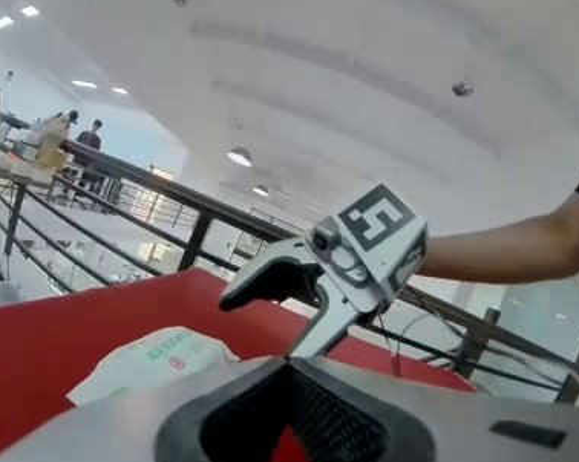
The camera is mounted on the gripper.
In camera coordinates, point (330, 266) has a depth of 21 cm.
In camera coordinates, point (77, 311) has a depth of 26 cm.
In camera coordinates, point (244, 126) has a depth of 561 cm.
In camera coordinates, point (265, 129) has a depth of 544 cm.
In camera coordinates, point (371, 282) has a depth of 19 cm.
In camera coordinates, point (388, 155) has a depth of 450 cm.
